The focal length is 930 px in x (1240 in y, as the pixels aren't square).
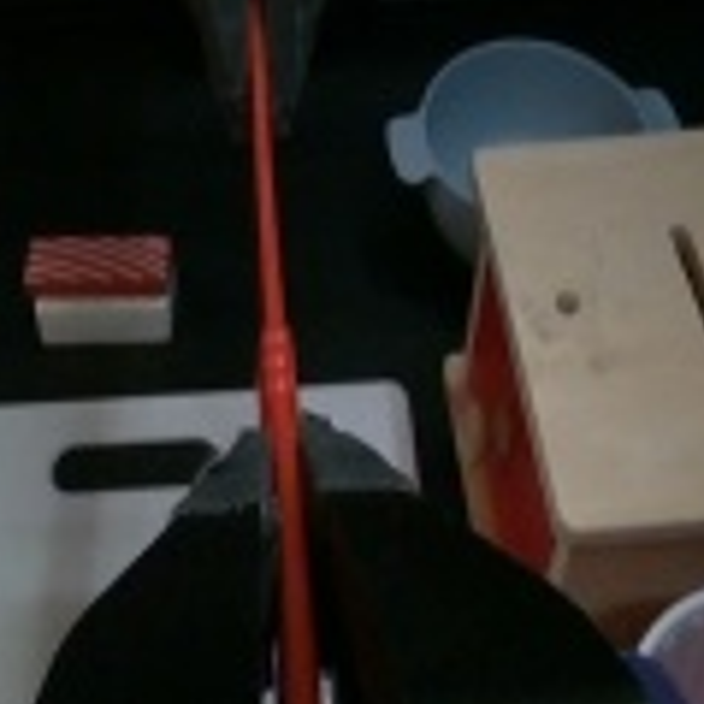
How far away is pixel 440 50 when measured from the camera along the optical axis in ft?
1.744

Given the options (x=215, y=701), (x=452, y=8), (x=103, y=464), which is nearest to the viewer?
(x=215, y=701)

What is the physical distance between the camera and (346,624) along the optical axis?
0.096 meters

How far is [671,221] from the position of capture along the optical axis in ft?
1.087

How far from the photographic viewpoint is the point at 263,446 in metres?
0.129

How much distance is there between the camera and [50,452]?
38.7 centimetres

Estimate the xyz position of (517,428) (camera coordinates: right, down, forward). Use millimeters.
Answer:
(54, 19, 312)

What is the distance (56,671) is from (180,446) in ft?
1.033

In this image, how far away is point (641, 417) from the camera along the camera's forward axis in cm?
28.9

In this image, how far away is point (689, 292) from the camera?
0.315 metres

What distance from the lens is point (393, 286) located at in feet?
1.456

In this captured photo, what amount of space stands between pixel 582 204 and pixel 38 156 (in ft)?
0.938

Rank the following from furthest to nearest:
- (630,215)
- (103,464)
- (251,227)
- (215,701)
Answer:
(251,227) > (103,464) > (630,215) > (215,701)

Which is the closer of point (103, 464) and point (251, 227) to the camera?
point (103, 464)

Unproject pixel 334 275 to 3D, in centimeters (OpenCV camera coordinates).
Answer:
(-0.9, -2.7, 44.5)

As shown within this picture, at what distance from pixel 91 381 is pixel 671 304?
24.0 cm

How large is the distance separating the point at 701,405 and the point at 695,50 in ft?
0.969

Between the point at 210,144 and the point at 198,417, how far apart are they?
0.134m

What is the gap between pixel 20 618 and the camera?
1.147 ft

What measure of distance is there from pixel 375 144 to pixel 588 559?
0.839 feet

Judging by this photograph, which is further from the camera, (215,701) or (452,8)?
(452,8)

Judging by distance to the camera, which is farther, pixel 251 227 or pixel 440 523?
pixel 251 227

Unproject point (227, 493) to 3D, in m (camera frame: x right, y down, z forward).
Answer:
(-0.016, 0.014, 0.117)
